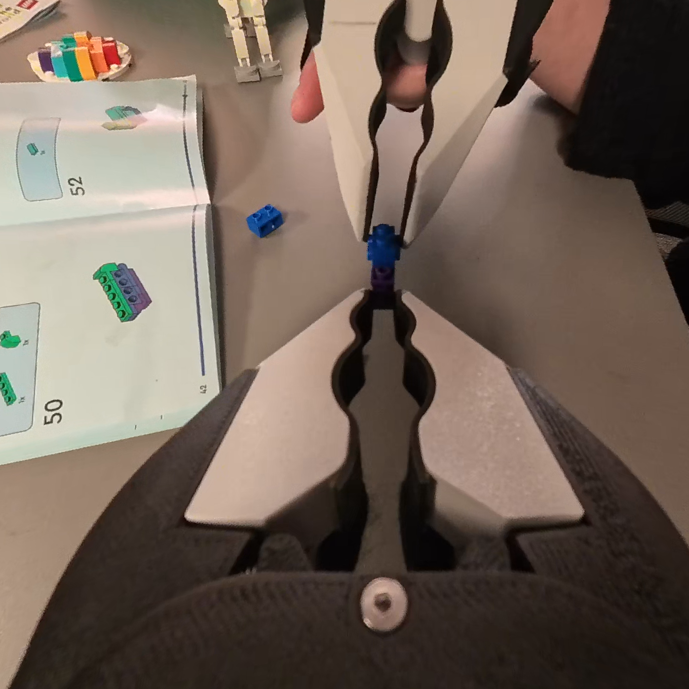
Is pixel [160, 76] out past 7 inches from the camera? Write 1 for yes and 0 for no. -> 1
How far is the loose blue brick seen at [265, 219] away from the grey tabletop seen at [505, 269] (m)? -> 0.131 metres
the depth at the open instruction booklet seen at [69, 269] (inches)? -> 7.7 inches
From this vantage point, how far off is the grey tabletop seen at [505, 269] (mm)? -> 207 millimetres
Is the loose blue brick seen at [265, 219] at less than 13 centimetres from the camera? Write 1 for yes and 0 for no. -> 0
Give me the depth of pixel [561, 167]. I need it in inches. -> 9.8 inches
